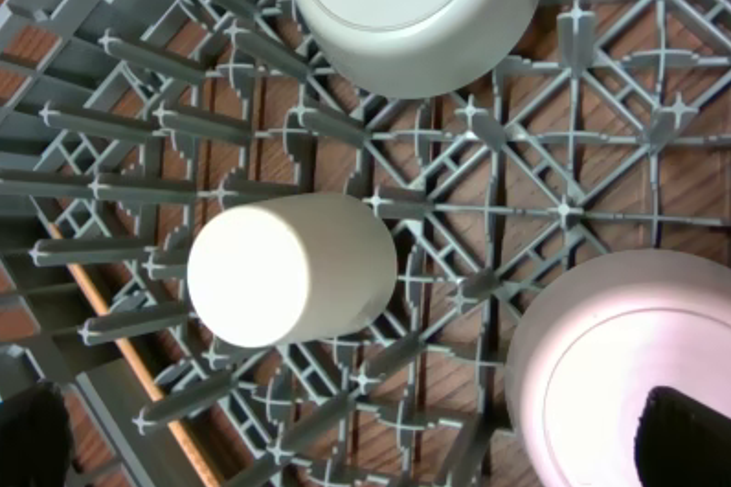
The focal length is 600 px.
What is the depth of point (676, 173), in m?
0.285
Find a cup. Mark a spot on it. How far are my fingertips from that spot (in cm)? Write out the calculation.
Where the fingertips would meet: pixel (349, 418), depth ≈ 9.5 cm
Cup: pixel (292, 269), depth ≈ 23.1 cm
Forward = object depth - fingertip depth = 23.1 - 9.5 = 13.6 cm
Right of the fingertips ≈ -2.2 cm
Down from the fingertips ≈ -0.8 cm
Total distance = sqrt(forward^2 + right^2 + down^2) = sqrt(13.6^2 + (-2.2)^2 + (-0.8)^2) = 13.8 cm
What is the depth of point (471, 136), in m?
0.308
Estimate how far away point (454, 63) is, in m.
0.259
